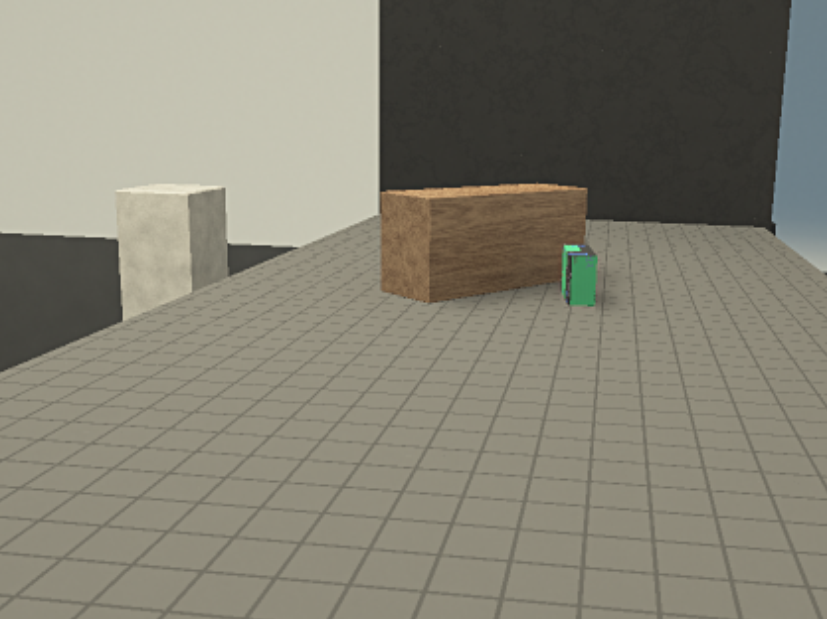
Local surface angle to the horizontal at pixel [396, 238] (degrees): 90°
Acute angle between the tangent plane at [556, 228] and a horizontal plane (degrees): 90°
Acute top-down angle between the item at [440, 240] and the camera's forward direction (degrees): 50°
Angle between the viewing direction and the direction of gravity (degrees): 77°
